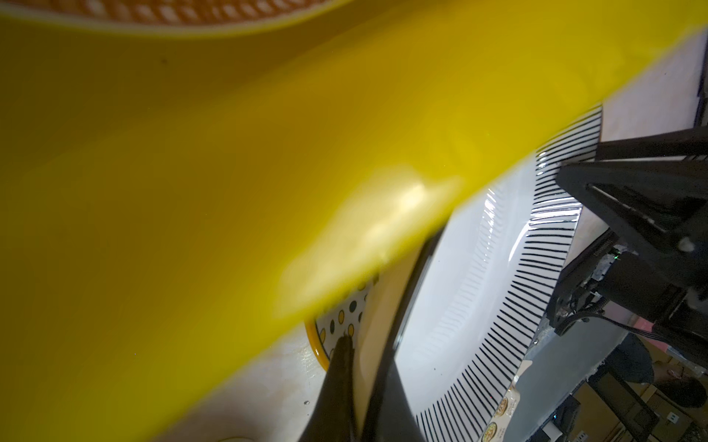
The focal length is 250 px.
I'd like the distance from the camera to point (632,101). [mm]
236
Point (631,276) and point (483,203): which one is nearer to the camera?
point (483,203)
Range to point (468,288) in mm?
161
farther from camera: point (557,245) or point (578,142)?
point (557,245)
What's the camera depth reading for point (445,409) in mm?
158
